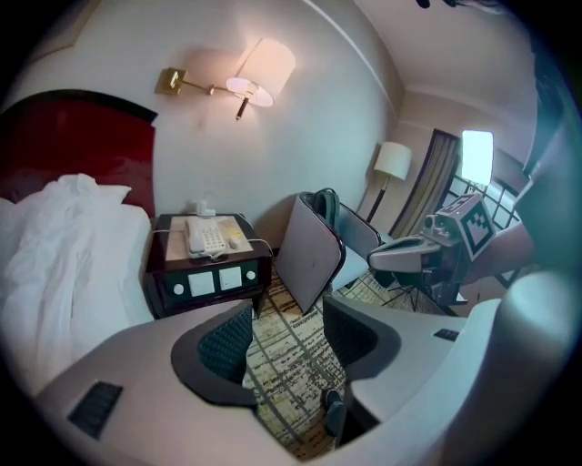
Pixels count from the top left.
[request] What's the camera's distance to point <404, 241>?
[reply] Maybe 18.6 cm.
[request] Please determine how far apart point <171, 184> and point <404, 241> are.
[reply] Close to 94.3 cm.
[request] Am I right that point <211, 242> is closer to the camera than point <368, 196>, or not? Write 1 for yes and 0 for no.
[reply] 1
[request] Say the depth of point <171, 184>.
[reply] It's roughly 59.0 cm from the lens.
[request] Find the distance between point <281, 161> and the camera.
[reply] 90.4 cm or so.
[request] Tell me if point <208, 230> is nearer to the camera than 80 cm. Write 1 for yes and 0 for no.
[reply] 1
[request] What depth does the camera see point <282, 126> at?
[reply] I'd say 76.3 cm.
